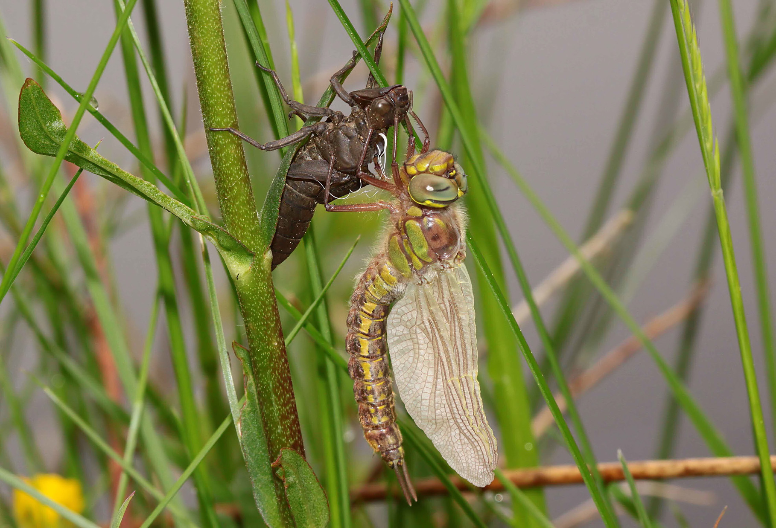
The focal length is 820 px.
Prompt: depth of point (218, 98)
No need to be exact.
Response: 4 inches or so.

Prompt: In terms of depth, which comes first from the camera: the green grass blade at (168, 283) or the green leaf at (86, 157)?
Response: The nearer one is the green leaf.

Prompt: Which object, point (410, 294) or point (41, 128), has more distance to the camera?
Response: The more distant is point (410, 294).

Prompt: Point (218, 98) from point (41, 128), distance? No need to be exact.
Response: Roughly 1 inch in a straight line.

